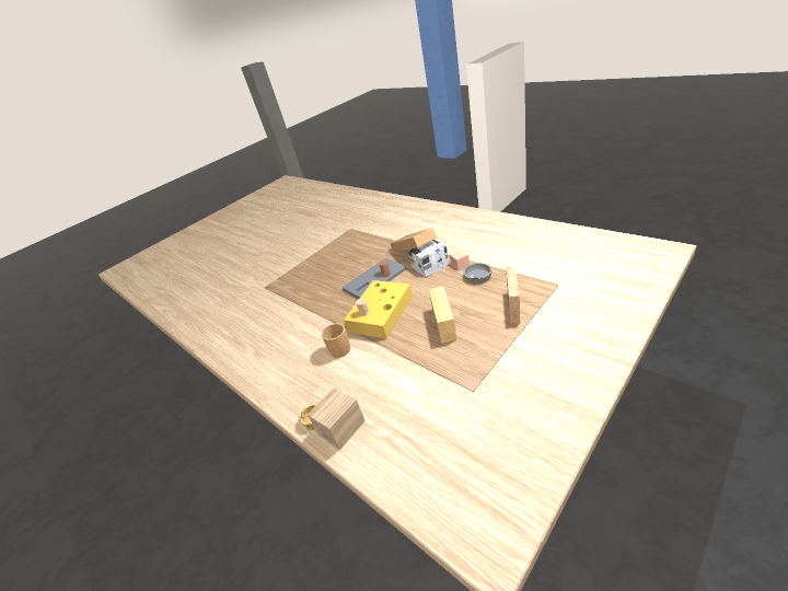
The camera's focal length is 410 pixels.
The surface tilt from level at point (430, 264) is 90 deg.
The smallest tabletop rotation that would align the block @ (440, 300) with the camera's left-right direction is 85 deg.
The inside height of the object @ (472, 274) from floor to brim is 15 mm.
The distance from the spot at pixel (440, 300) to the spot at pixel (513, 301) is 141 mm.
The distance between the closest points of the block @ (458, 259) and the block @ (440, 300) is 130 mm.
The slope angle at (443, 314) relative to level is 1 deg.
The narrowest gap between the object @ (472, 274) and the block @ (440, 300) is 88 mm.
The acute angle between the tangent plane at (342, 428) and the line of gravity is 0 deg.
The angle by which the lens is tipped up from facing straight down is 53 deg.
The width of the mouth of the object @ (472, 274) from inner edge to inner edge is 57 mm.
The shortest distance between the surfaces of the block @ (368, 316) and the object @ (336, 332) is 26 mm.
